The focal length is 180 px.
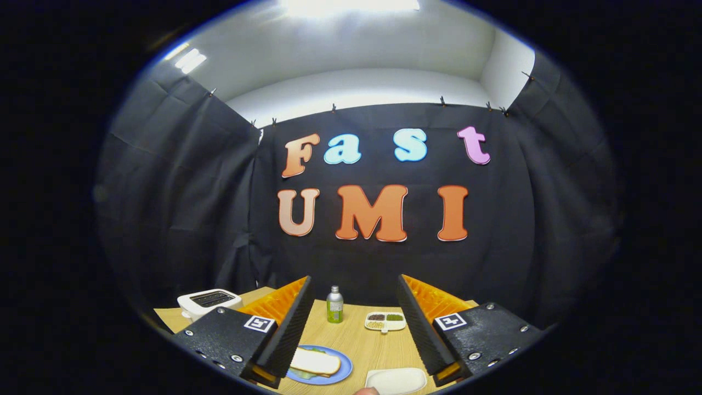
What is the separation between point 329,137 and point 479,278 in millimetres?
1356

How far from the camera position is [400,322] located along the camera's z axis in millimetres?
541

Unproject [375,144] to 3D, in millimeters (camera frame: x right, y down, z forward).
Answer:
(119, -417, 1031)

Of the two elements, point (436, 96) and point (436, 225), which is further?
point (436, 96)

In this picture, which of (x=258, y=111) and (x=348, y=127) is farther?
(x=258, y=111)

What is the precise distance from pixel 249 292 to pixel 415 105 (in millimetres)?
1715

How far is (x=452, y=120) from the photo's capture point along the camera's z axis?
0.94 meters

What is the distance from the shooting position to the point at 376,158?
1.01 m

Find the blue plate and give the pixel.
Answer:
(340,373)

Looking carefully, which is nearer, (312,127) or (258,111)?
(312,127)

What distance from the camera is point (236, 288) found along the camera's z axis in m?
0.93

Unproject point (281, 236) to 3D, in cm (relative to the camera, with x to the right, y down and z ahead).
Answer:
(-49.2, 23.9, 109.8)

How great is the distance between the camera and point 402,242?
863mm

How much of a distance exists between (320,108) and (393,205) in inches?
49.21

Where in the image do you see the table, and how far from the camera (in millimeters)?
(351, 334), 479 millimeters

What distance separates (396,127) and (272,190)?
38.62 inches

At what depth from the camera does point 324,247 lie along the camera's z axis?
975 mm

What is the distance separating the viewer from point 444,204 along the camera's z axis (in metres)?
0.85

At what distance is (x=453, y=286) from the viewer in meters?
0.74
